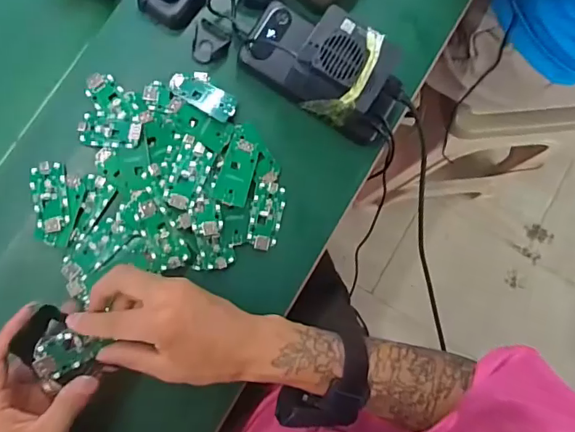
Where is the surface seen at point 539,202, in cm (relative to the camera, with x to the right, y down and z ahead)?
(67.4, -3.6, 131.7)

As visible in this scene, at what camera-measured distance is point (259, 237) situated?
0.460 meters

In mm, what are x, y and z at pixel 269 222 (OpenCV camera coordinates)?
(-18, 6, 464)

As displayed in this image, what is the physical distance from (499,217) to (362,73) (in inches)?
38.25

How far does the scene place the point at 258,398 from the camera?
539 mm

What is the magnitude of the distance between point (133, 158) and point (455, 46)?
1.559 feet

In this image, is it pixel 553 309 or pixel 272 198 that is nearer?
pixel 272 198

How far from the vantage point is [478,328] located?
4.099 feet

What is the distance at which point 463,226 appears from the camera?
1.243m

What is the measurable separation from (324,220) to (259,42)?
0.596 feet

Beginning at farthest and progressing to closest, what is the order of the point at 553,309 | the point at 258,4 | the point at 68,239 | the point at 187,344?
the point at 553,309 → the point at 258,4 → the point at 68,239 → the point at 187,344

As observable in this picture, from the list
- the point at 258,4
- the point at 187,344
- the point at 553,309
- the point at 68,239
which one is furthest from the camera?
the point at 553,309

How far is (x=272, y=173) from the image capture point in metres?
0.467

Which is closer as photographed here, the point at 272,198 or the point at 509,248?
the point at 272,198

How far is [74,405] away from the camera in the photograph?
14.01 inches

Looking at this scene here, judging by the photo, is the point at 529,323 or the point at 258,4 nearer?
the point at 258,4

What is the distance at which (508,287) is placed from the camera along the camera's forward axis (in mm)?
1251

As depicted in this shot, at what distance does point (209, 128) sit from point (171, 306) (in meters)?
0.186

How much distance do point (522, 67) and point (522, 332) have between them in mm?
802

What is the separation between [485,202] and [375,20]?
0.866 m

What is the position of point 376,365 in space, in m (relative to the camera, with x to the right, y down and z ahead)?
(0.072, 0.122, 0.397)

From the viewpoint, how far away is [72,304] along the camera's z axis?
416 millimetres

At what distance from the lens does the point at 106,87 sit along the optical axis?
1.449 ft
